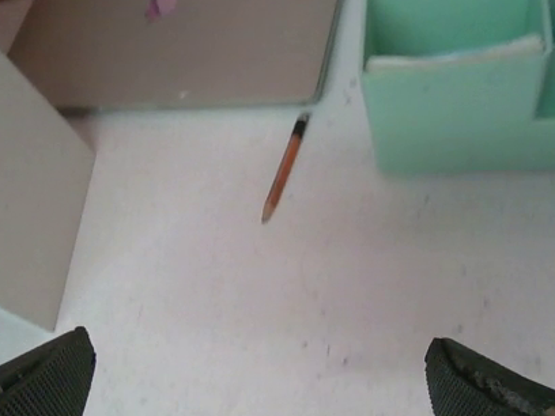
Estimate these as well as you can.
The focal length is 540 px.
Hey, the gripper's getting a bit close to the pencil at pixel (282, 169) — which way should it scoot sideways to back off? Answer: left
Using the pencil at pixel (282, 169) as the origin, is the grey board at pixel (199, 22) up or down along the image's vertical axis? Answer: up
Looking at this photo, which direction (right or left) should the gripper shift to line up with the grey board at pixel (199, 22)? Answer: left
